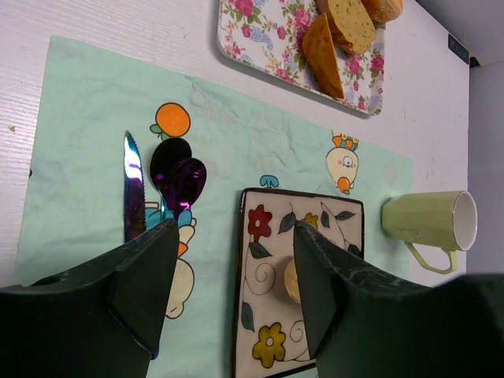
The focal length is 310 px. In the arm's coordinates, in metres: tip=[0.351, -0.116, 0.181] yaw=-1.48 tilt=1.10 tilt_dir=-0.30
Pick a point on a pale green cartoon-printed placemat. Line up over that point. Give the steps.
Pale green cartoon-printed placemat: at (100, 94)
Where the gripper would land: (134, 222)
Offset right in the image ≈ -0.034 m
Offset up in the image ≈ 0.113 m
Image right, in the arm's axes = (cos(yaw), sin(yaw)) = (cos(-1.48), sin(-1.48)) = (0.091, -0.996)
Image up, in the arm's axes = (-sin(yaw), cos(yaw)) = (0.996, 0.091)
Move = offset right × image right + offset up × image up = -0.034 × (0.091, -0.996) + 0.113 × (0.996, 0.091) = (0.109, 0.044) m
Target = tip + move = (0.351, -0.116) + (0.109, 0.044) = (0.460, -0.072) m
Length of the move = √(0.109² + 0.044²) = 0.118 m
Lined up before the move (within 0.02 m)? 0.118 ≥ 0.02, so no
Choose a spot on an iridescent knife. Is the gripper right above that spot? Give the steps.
Iridescent knife: at (135, 227)
Where the gripper would land: (134, 222)
Offset right in the image ≈ 0.002 m
Offset up in the image ≈ -0.004 m
Image right, in the arm's axes = (cos(yaw), sin(yaw)) = (cos(-1.48), sin(-1.48)) = (0.091, -0.996)
Image up, in the arm's axes = (-sin(yaw), cos(yaw)) = (0.996, 0.091)
Move = offset right × image right + offset up × image up = 0.002 × (0.091, -0.996) + (-0.004) × (0.996, 0.091) = (-0.004, -0.002) m
Target = tip + move = (0.351, -0.116) + (-0.004, -0.002) = (0.347, -0.118) m
Length of the move = √((-0.004)² + (-0.002)²) = 0.004 m
Lined up (within 0.02 m)? 0.004 < 0.02, so yes
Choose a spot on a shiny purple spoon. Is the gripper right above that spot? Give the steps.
Shiny purple spoon: at (186, 180)
Where the gripper would land: (134, 222)
Offset right in the image ≈ 0.038 m
Offset up in the image ≈ 0.039 m
Image right, in the arm's axes = (cos(yaw), sin(yaw)) = (cos(-1.48), sin(-1.48)) = (0.091, -0.996)
Image up, in the arm's axes = (-sin(yaw), cos(yaw)) = (0.996, 0.091)
Move = offset right × image right + offset up × image up = 0.038 × (0.091, -0.996) + 0.039 × (0.996, 0.091) = (0.042, -0.034) m
Target = tip + move = (0.351, -0.116) + (0.042, -0.034) = (0.393, -0.150) m
Length of the move = √(0.042² + (-0.034)²) = 0.054 m
Lined up (within 0.02 m)? 0.054 ≥ 0.02, so no
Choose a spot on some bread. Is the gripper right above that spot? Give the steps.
Bread: at (350, 24)
Where the gripper would land: (134, 222)
Offset right in the image ≈ 0.270 m
Offset up in the image ≈ 0.272 m
Image right, in the arm's axes = (cos(yaw), sin(yaw)) = (cos(-1.48), sin(-1.48)) = (0.091, -0.996)
Image up, in the arm's axes = (-sin(yaw), cos(yaw)) = (0.996, 0.091)
Move = offset right × image right + offset up × image up = 0.270 × (0.091, -0.996) + 0.272 × (0.996, 0.091) = (0.295, -0.244) m
Target = tip + move = (0.351, -0.116) + (0.295, -0.244) = (0.646, -0.360) m
Length of the move = √(0.295² + (-0.244)²) = 0.383 m
Lined up (within 0.02 m)? 0.383 ≥ 0.02, so no
